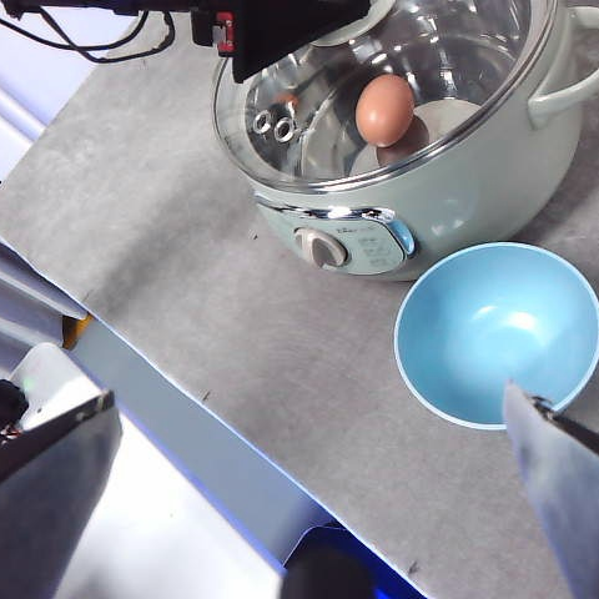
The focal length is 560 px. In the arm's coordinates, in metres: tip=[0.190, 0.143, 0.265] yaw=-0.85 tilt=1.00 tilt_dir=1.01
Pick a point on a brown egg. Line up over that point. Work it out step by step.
Brown egg: pixel (384, 111)
Where the gripper would land: (487, 561)
Gap right in the image ≈ -0.015 m
Gap up in the image ≈ 0.292 m
Image right, in the arm's axes = (cos(yaw), sin(yaw)) = (cos(-0.85), sin(-0.85)) = (0.660, -0.751)
Image up, in the arm's axes = (-sin(yaw), cos(yaw)) = (0.751, 0.660)
Move = gap right × image right + gap up × image up = -0.015 × (0.660, -0.751) + 0.292 × (0.751, 0.660) = (0.209, 0.204) m
Target = tip + move = (0.190, 0.143) + (0.209, 0.204) = (0.399, 0.347) m
Length of the move = √(0.209² + 0.204²) = 0.292 m
Lined up before moving (within 0.02 m)? 0.292 ≥ 0.02, so no
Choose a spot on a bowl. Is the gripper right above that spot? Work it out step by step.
Bowl: pixel (501, 312)
Where the gripper would land: (487, 561)
Gap right in the image ≈ 0.036 m
Gap up in the image ≈ 0.150 m
Image right, in the arm's axes = (cos(yaw), sin(yaw)) = (cos(-0.85), sin(-0.85)) = (0.660, -0.751)
Image up, in the arm's axes = (-sin(yaw), cos(yaw)) = (0.751, 0.660)
Move = gap right × image right + gap up × image up = 0.036 × (0.660, -0.751) + 0.150 × (0.751, 0.660) = (0.136, 0.072) m
Target = tip + move = (0.190, 0.143) + (0.136, 0.072) = (0.326, 0.215) m
Length of the move = √(0.136² + 0.072²) = 0.154 m
Lined up (within 0.02 m)? 0.154 ≥ 0.02, so no
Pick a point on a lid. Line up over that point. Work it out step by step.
Lid: pixel (285, 124)
Where the gripper would land: (487, 561)
Gap right in the image ≈ -0.092 m
Gap up in the image ≈ 0.297 m
Image right, in the arm's axes = (cos(yaw), sin(yaw)) = (cos(-0.85), sin(-0.85)) = (0.660, -0.751)
Image up, in the arm's axes = (-sin(yaw), cos(yaw)) = (0.751, 0.660)
Move = gap right × image right + gap up × image up = -0.092 × (0.660, -0.751) + 0.297 × (0.751, 0.660) = (0.162, 0.265) m
Target = tip + move = (0.190, 0.143) + (0.162, 0.265) = (0.352, 0.408) m
Length of the move = √(0.162² + 0.265²) = 0.311 m
Lined up before moving (within 0.02 m)? 0.311 ≥ 0.02, so no
